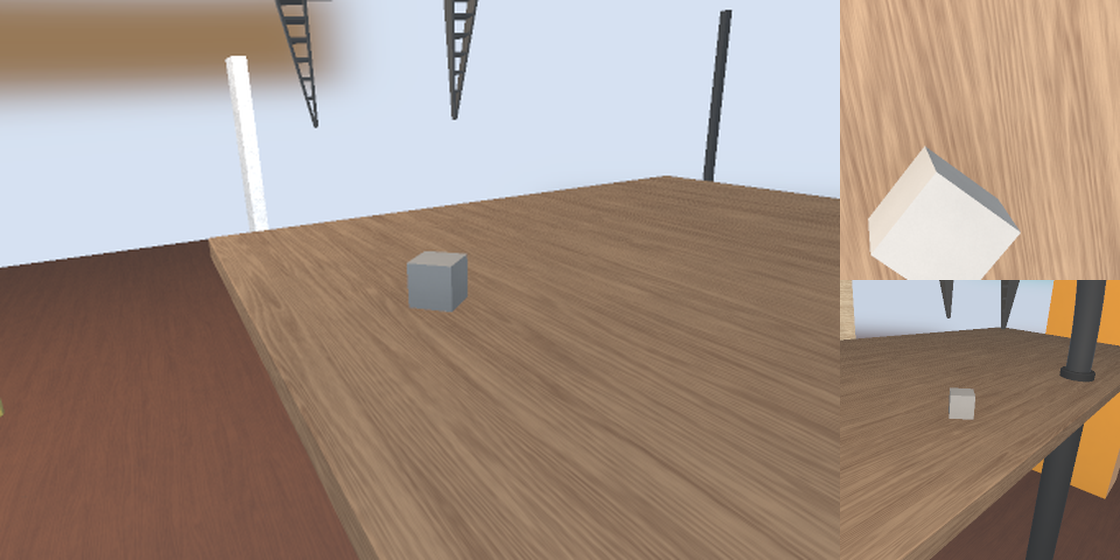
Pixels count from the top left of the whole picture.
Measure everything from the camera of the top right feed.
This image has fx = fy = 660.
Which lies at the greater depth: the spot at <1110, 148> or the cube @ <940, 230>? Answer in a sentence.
Between the cube @ <940, 230> and the spot at <1110, 148>, the one that lies farther from the camera is the spot at <1110, 148>.
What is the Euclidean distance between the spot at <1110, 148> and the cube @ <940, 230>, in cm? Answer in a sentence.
The vector from the spot at <1110, 148> to the cube @ <940, 230> has a length of 8.7 centimetres.
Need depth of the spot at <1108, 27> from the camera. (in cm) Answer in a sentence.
Relative to the camera, the spot at <1108, 27> sits at a depth of 27.6 centimetres.
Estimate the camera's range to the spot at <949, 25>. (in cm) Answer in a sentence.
Seen from the camera, the spot at <949, 25> lies at a depth of 26.4 centimetres.
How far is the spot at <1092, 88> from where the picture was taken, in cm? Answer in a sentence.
From the lens, the spot at <1092, 88> is about 28.1 centimetres away.
